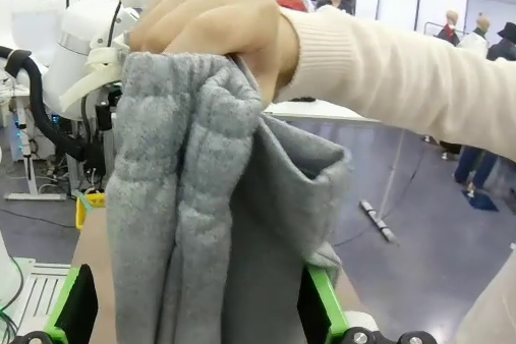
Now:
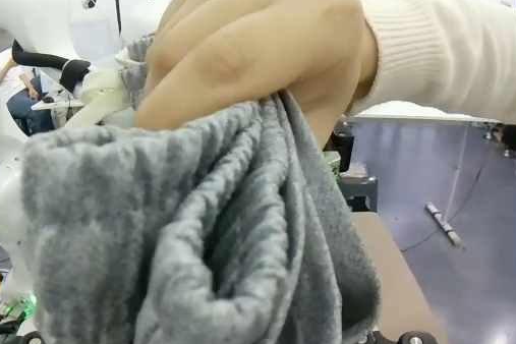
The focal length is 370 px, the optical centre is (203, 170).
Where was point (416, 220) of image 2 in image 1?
[350, 216]
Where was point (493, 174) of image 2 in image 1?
[429, 175]
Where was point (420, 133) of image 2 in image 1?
[358, 134]
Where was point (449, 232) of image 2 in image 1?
[383, 229]
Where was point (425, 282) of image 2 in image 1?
[359, 276]
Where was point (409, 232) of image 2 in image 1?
[342, 228]
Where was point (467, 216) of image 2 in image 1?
[401, 214]
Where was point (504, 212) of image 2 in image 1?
[439, 211]
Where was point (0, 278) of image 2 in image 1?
out of view
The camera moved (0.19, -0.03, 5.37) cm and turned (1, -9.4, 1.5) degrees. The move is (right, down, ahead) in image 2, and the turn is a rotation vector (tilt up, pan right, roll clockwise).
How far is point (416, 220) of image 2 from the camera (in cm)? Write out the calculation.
Same point in image 1: (350, 216)
Lens distortion: too large to triangulate
Depth by eye ≈ 224.2 cm
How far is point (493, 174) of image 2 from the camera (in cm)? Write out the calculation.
Same point in image 1: (429, 175)
Lens distortion: too large to triangulate
Depth by eye ≈ 264.6 cm
